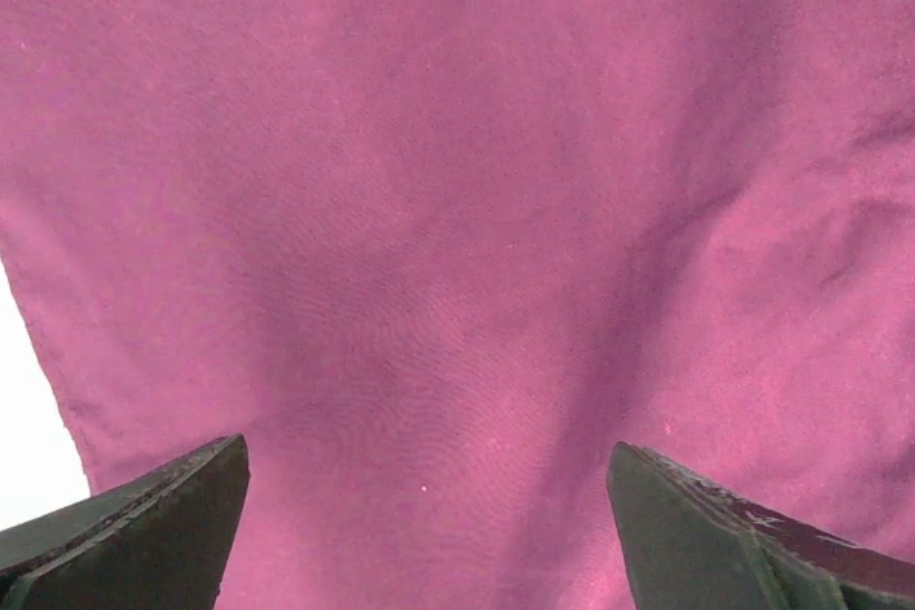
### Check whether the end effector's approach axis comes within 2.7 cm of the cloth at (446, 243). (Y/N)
N.

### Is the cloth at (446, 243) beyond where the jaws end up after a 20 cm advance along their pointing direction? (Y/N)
N.

